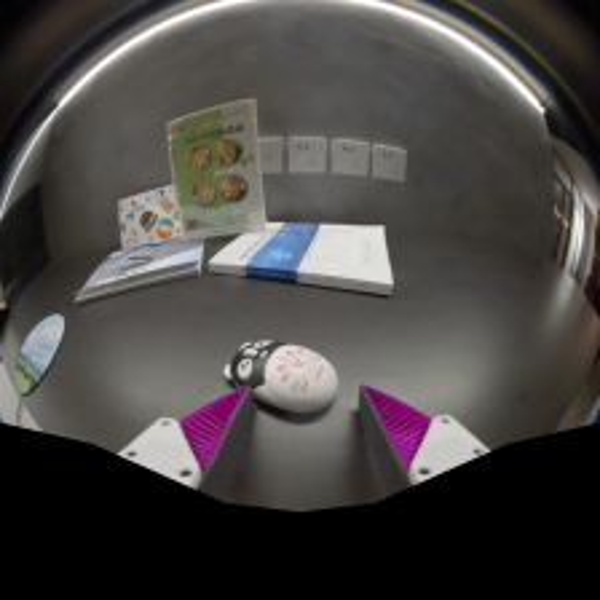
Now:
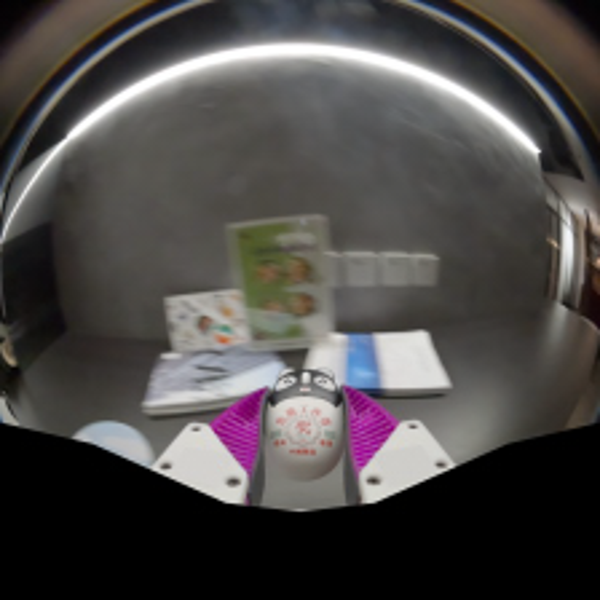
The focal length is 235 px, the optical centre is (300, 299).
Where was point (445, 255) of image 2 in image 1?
[415, 152]
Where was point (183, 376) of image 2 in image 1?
[115, 267]
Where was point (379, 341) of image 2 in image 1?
[318, 230]
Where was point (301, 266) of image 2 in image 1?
[231, 149]
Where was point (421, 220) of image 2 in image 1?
[383, 112]
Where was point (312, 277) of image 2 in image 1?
[241, 158]
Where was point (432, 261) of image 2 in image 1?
[397, 153]
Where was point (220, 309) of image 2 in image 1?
[163, 204]
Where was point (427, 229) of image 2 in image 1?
[390, 120]
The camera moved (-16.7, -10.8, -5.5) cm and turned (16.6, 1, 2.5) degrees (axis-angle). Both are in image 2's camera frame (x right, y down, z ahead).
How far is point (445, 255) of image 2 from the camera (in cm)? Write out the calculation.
Match in image 1: (415, 152)
Lens distortion: too large to triangulate
Estimated depth ≈ 60.5 cm
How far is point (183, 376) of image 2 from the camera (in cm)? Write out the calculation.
Match in image 1: (115, 267)
Lens distortion: too large to triangulate
Estimated depth ≈ 45.1 cm
